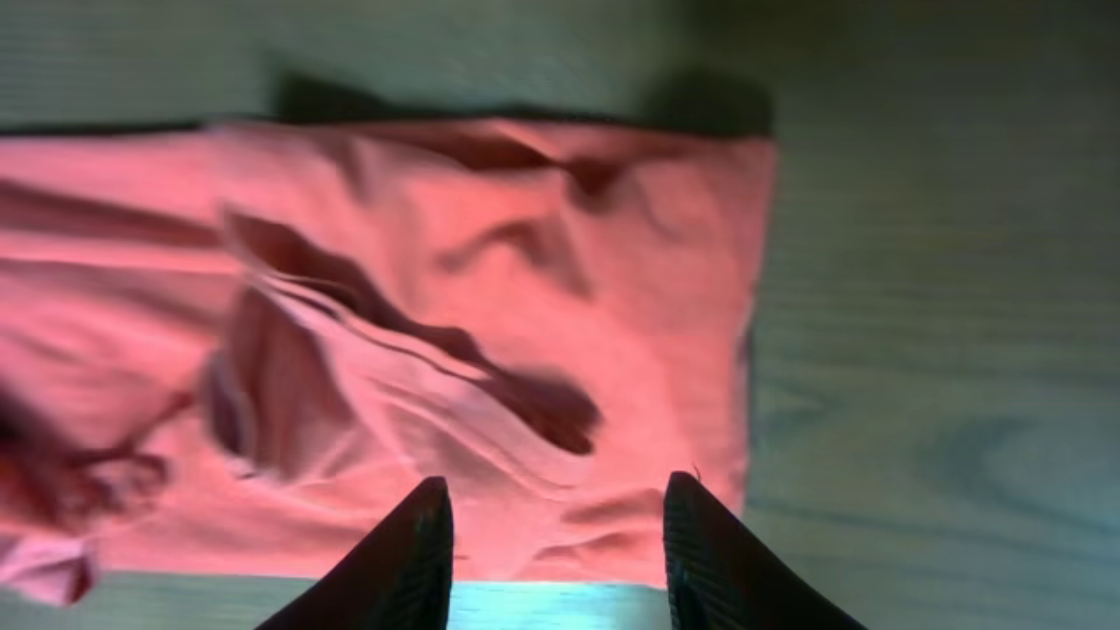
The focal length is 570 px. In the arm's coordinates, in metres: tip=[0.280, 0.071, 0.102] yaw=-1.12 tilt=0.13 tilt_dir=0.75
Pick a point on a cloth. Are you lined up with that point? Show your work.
Cloth: pixel (333, 312)
Spot straight below the gripper: (567, 331)
Gap right in the image ≈ -0.074 m
Gap up in the image ≈ 0.007 m
Image right, in the arm's axes = (cos(yaw), sin(yaw)) = (cos(-1.12), sin(-1.12)) = (0.436, -0.900)
Image up, in the arm's axes = (-sin(yaw), cos(yaw)) = (0.900, 0.436)
Move = gap right · image right + gap up · image up = -0.074 · (0.436, -0.900) + 0.007 · (0.900, 0.436) = (-0.026, 0.070) m
Target = tip + move = (0.280, 0.071) + (-0.026, 0.070) = (0.254, 0.141) m
Distance to move = √((-0.026)² + 0.070²) = 0.075 m
Lined up (within 0.02 m)? 0.075 ≥ 0.02, so no
